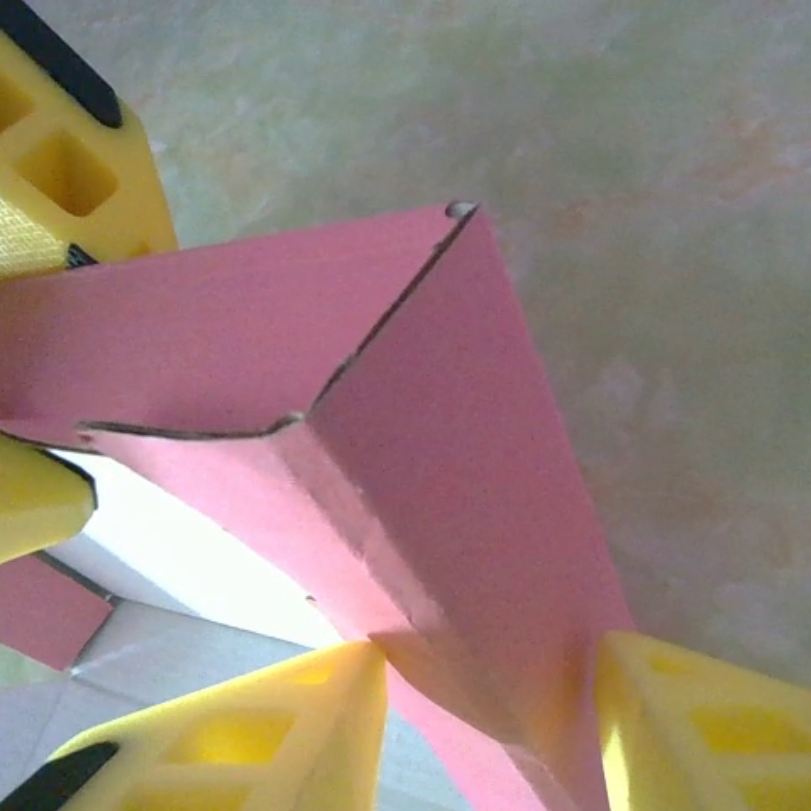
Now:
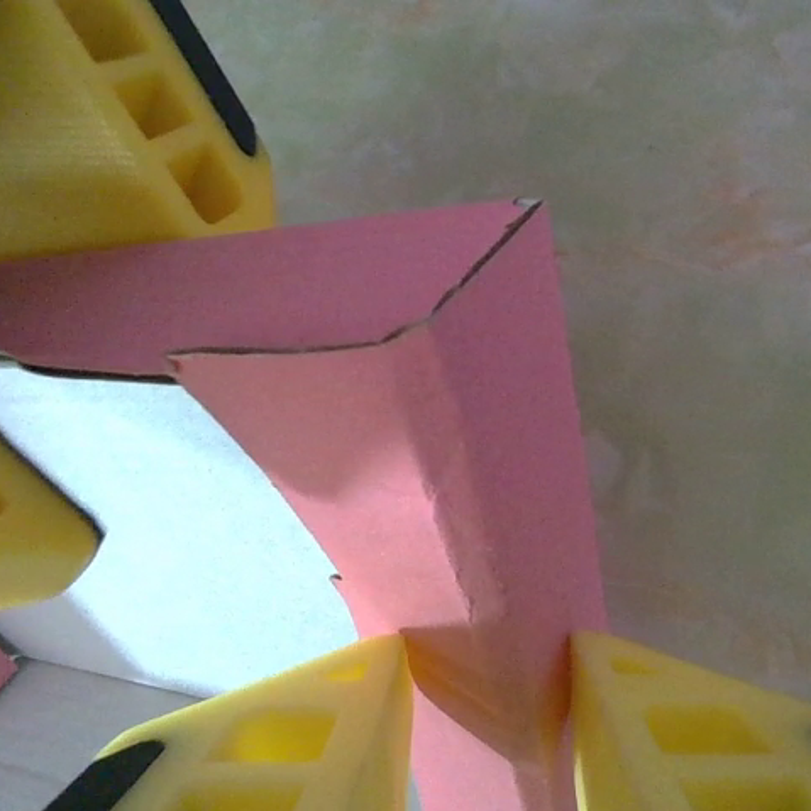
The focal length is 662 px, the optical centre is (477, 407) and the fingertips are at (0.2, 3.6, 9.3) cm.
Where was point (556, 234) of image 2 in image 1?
[576, 187]
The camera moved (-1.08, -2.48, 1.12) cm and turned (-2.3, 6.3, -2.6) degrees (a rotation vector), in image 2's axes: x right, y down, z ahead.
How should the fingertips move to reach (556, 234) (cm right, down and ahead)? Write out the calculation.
Same point in image 1: (576, 187)
Lens distortion: small
Without the rotation = (576, 187) rotated by (2.3, -6.3, 2.6) degrees = (514, 163)
Disparity in y = 163 - 234 = -71 px
Pixels from centre = 163 - 407 = -244 px
Depth = (focal length * move down - pixels from centre * move ahead) / disparity = (662 * (-2.48) - (-244) * 1.12) / (-71) = (-1641.76 - (-273.28)) / (-71) = -1368.48 / (-71) = 19.3 cm
Right of the camera = (x - centre x) * depth / focal length = (556 - 477) * 19.3 / 662 = 2.3 cm
Down from the camera = (y - centre y) * depth / focal length = (234 - 407) * 19.3 / 662 = -5.0 cm
From the fingertips = (right, down, depth) - fingertips = (2.3, -5.0, 19.3) - (0.2, 3.6, 9.3) = (2.1, -8.6, 10.0) cm
Would the fingertips close on that exact spot? no
